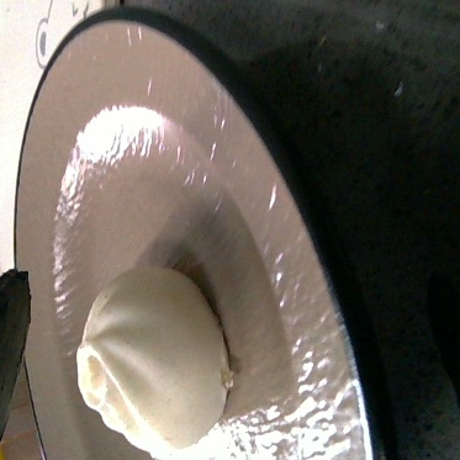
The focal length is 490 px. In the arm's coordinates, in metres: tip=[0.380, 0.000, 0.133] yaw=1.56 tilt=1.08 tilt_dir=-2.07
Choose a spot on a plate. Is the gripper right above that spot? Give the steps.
Plate: at (141, 170)
Spot straight below the gripper: (395, 250)
Gap right in the picture ≈ -0.088 m
Gap up in the picture ≈ 0.015 m
Picture right, in the arm's axes = (cos(yaw), sin(yaw)) = (cos(1.56), sin(1.56)) = (0.011, 1.000)
Picture up, in the arm's axes = (-sin(yaw), cos(yaw)) = (-1.000, 0.011)
Move = gap right · picture right + gap up · picture up = -0.088 · (0.011, 1.000) + 0.015 · (-1.000, 0.011) = (-0.016, -0.088) m
Target = tip + move = (0.380, 0.000) + (-0.016, -0.088) = (0.364, -0.088) m
Length of the move = √((-0.016)² + (-0.088)²) = 0.089 m
Lined up (within 0.02 m)? 0.089 ≥ 0.02, so no
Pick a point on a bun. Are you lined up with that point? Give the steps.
Bun: at (153, 373)
Spot straight below the gripper: (395, 250)
Gap right in the picture ≈ -0.039 m
Gap up in the picture ≈ -0.038 m
Picture right, in the arm's axes = (cos(yaw), sin(yaw)) = (cos(1.56), sin(1.56)) = (0.011, 1.000)
Picture up, in the arm's axes = (-sin(yaw), cos(yaw)) = (-1.000, 0.011)
Move = gap right · picture right + gap up · picture up = -0.039 · (0.011, 1.000) + (-0.038) · (-1.000, 0.011) = (0.038, -0.039) m
Target = tip + move = (0.380, 0.000) + (0.038, -0.039) = (0.418, -0.039) m
Length of the move = √(0.038² + (-0.039)²) = 0.054 m
Lined up (within 0.02 m)? 0.054 ≥ 0.02, so no
